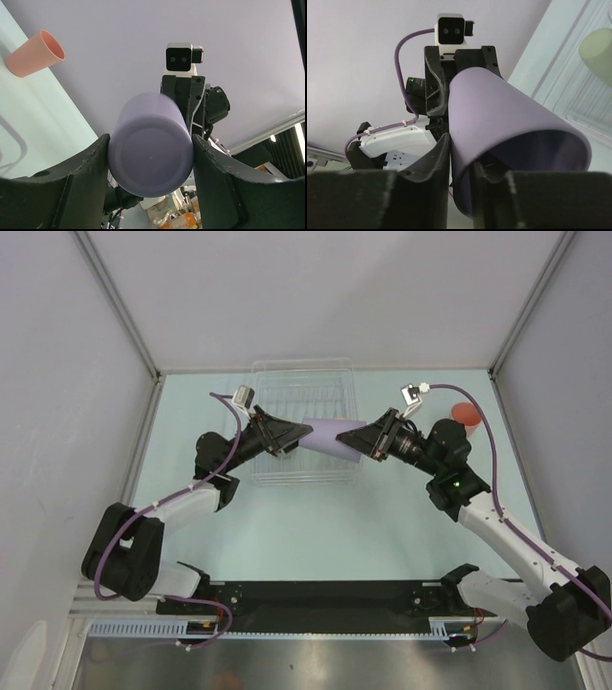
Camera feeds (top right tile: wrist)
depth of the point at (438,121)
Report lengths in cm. 39.0 cm.
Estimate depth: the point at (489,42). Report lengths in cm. 76.2 cm.
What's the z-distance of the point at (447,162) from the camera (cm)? 9.6 cm.
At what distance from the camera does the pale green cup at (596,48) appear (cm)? 29.4 cm.
